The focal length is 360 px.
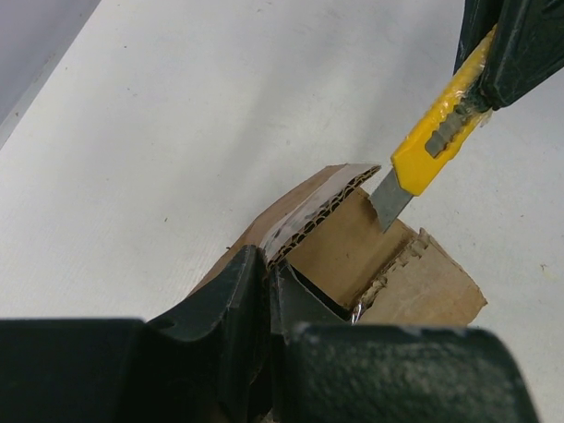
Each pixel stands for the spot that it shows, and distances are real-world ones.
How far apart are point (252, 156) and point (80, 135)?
0.605 ft

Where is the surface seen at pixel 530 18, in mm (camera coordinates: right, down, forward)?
(91, -71, 135)

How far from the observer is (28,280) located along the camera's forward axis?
13.65 inches

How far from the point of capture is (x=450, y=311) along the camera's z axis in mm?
163

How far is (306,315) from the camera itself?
81 millimetres

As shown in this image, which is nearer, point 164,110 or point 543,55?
point 543,55

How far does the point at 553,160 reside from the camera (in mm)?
437

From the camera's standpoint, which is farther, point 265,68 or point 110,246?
point 265,68

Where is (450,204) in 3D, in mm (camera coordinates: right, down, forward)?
(189, -8, 411)

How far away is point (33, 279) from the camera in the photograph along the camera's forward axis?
1.140 ft

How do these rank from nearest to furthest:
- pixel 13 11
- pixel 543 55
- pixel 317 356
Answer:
pixel 317 356, pixel 543 55, pixel 13 11

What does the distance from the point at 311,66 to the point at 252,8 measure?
3.97 inches

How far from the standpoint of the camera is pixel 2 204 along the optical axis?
14.10 inches

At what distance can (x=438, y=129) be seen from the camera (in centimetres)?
15.5

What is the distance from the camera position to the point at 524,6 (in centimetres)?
13.4

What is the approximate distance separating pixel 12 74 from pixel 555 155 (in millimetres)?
626

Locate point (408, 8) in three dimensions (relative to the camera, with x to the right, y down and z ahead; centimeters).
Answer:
(15.9, -25.5, 45.8)

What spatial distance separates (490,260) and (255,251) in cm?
36.4

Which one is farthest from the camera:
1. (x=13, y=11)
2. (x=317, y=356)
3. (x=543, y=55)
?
(x=13, y=11)

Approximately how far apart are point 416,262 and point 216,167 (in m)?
0.269

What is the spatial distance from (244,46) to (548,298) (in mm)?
446

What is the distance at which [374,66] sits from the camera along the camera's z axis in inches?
17.17

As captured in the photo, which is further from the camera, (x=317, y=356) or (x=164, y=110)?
(x=164, y=110)
